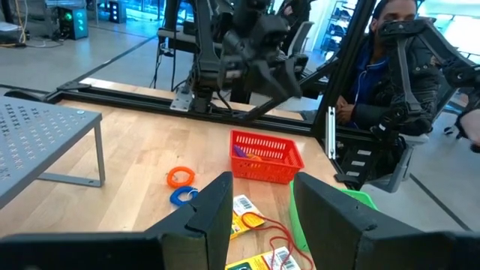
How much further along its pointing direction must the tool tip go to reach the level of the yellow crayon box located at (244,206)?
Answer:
About 25.7 centimeters.
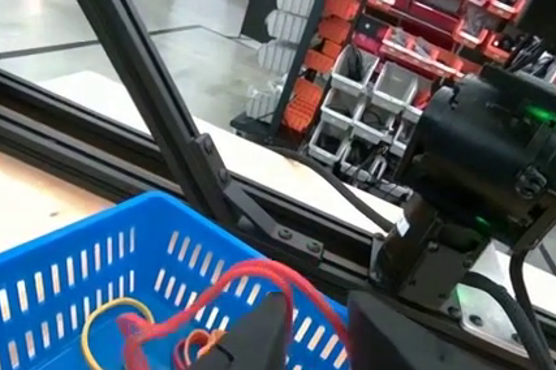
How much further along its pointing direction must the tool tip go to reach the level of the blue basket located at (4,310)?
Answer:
About 3.1 centimeters.
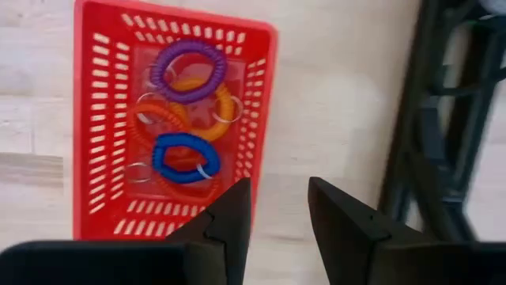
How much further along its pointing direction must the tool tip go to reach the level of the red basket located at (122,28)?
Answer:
About 8.7 centimeters.
